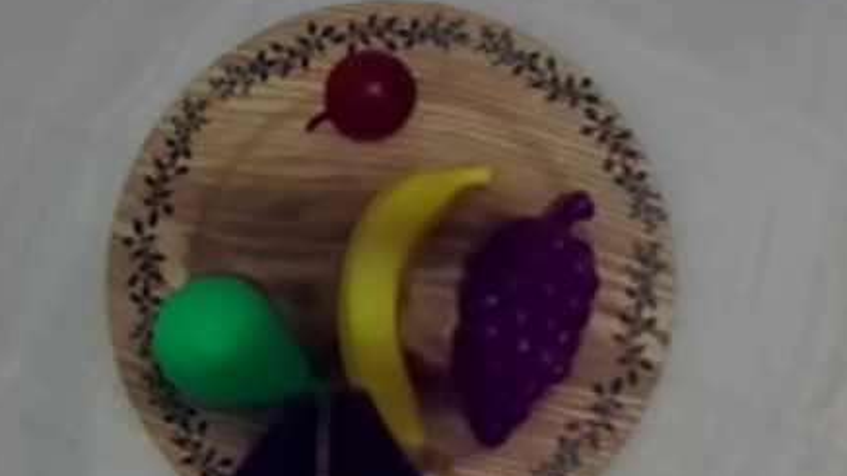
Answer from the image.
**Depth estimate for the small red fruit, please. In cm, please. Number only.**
37

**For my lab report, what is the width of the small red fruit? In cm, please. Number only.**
5

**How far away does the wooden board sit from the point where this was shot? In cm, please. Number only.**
41

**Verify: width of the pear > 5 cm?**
yes

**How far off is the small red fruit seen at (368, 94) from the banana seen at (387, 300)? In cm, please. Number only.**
10

